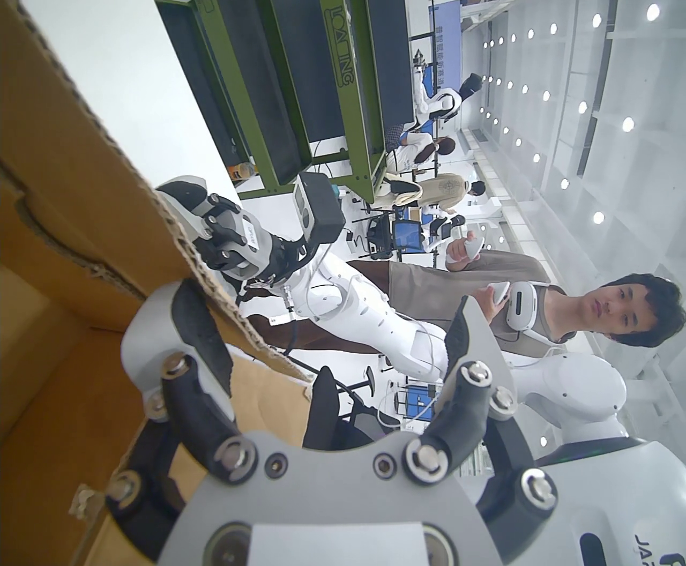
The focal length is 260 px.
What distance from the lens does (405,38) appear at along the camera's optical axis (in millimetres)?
877

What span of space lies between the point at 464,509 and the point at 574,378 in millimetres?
506

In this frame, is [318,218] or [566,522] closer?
[318,218]

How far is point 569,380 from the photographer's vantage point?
1.291 ft

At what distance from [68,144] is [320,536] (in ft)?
0.40

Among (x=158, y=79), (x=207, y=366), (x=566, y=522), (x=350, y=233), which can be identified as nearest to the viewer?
(x=207, y=366)

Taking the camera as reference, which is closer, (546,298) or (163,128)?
(163,128)

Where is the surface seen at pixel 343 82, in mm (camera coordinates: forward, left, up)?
(619, -24, 507)

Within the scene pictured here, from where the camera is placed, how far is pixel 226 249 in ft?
0.80

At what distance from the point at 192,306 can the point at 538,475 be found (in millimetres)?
119

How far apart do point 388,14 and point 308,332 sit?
1.18 meters

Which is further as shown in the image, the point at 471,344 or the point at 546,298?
the point at 546,298

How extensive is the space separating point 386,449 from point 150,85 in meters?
0.48

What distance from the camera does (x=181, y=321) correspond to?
0.08 metres

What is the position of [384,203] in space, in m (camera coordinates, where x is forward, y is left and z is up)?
(2.467, -0.492, 0.795)

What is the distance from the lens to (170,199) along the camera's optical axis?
0.684 ft

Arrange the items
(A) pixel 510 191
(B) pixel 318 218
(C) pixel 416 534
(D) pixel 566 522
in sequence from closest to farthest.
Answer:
(C) pixel 416 534
(B) pixel 318 218
(D) pixel 566 522
(A) pixel 510 191

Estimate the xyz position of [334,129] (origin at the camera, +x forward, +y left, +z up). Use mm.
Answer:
(1087, -5, 673)

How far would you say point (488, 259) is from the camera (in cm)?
88.2

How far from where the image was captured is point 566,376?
15.73 inches

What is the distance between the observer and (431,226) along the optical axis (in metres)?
3.54

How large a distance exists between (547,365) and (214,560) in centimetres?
56.7

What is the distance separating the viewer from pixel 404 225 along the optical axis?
3134 mm
